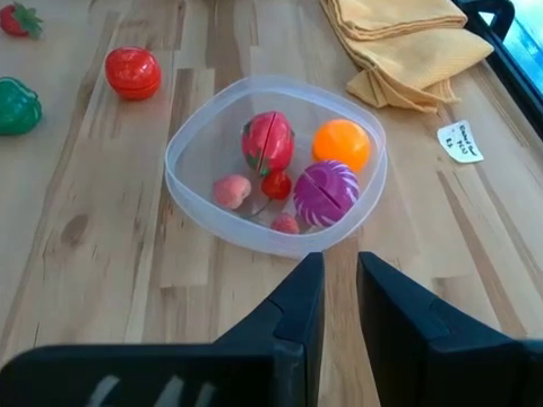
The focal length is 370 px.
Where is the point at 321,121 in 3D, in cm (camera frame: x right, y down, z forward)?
(5.6, -9.0, 40.0)

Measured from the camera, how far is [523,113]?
416 millimetres

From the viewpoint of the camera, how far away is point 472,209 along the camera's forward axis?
33.3cm

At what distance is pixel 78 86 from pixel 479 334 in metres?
0.482

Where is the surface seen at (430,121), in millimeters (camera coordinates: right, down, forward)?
(184, -95, 407)

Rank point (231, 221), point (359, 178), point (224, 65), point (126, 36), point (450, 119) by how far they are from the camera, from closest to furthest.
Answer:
point (231, 221)
point (359, 178)
point (450, 119)
point (224, 65)
point (126, 36)

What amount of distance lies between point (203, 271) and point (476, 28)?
20.22 inches

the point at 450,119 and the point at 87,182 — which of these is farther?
the point at 450,119

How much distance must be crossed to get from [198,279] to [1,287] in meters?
0.144

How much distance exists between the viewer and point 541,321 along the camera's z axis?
267 mm

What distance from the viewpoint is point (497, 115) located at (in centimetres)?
41.3

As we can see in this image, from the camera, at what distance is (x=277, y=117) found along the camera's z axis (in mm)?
325

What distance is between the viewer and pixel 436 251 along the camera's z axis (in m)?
0.307

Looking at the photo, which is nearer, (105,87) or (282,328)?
(282,328)

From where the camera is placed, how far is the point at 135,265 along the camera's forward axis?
0.993ft

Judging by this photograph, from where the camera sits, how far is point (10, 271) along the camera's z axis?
30.1 cm
